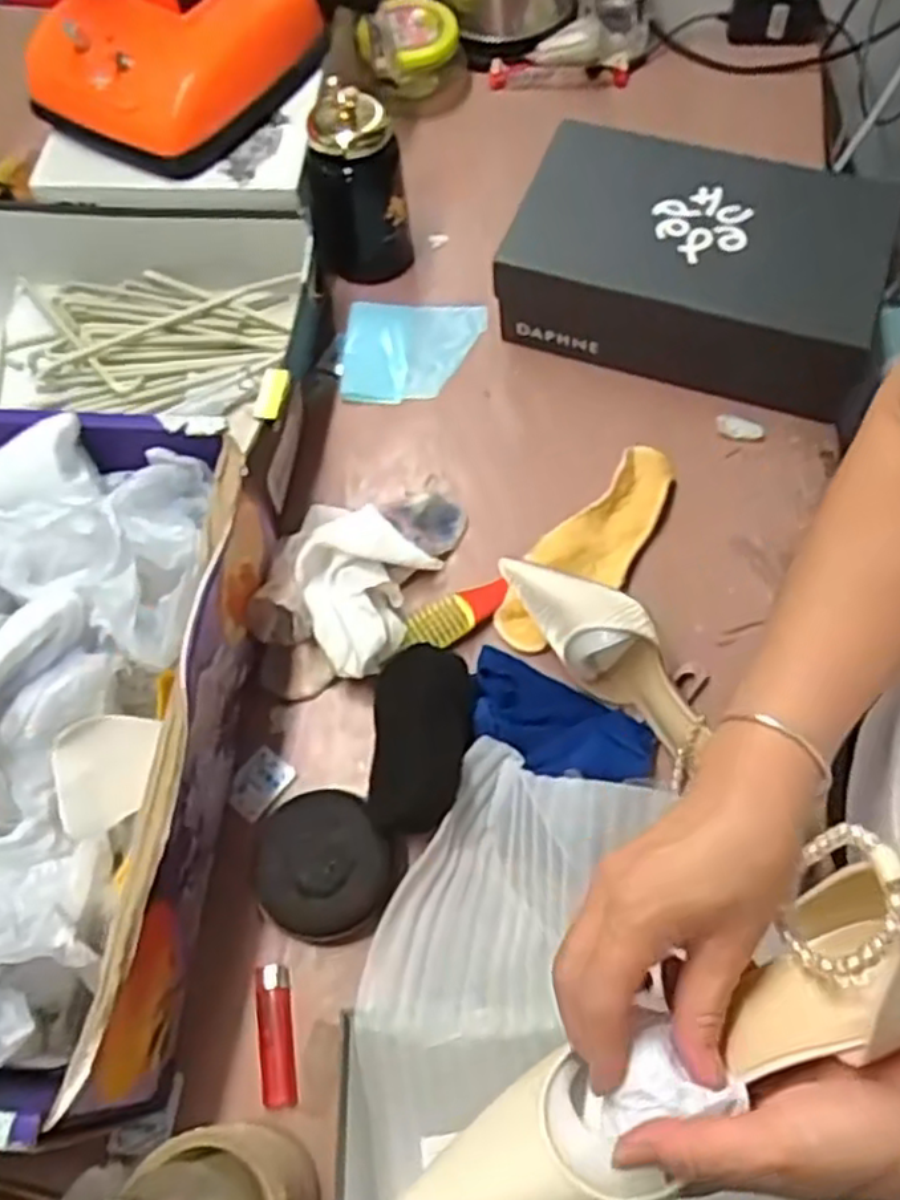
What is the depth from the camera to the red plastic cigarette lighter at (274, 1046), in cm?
55.6
